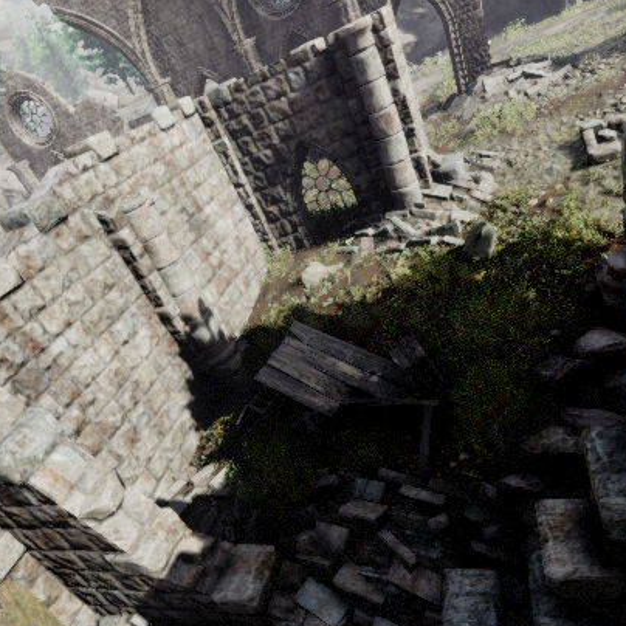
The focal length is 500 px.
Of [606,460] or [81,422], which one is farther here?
[81,422]

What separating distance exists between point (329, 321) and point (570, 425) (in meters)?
6.00

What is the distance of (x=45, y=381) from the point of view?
299 inches

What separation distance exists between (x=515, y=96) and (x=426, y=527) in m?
13.3

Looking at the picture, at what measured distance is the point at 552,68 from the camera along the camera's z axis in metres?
15.3

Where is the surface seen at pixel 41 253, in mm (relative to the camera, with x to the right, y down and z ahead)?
(-4327, -921, 8019)

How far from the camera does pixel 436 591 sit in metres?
5.79

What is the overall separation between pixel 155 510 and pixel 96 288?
4195mm

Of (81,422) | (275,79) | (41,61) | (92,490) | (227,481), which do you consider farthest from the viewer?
(41,61)

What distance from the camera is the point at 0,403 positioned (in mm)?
5895

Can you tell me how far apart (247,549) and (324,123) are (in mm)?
9901

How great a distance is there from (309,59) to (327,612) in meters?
11.2

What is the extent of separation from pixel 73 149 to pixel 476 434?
8821 mm

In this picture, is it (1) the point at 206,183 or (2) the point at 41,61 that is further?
(2) the point at 41,61

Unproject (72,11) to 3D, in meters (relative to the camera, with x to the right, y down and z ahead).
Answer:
(-8.86, -11.01, 19.10)

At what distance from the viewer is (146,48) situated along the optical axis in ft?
63.9

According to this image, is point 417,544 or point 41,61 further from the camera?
point 41,61

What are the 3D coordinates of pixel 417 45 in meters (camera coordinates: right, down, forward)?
(6.05, -15.30, 29.62)

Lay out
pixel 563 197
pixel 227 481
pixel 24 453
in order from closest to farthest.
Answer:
1. pixel 24 453
2. pixel 227 481
3. pixel 563 197

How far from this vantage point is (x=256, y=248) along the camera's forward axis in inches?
562

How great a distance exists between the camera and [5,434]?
5.75m

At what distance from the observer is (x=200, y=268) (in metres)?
11.8

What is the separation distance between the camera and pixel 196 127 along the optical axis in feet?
41.8
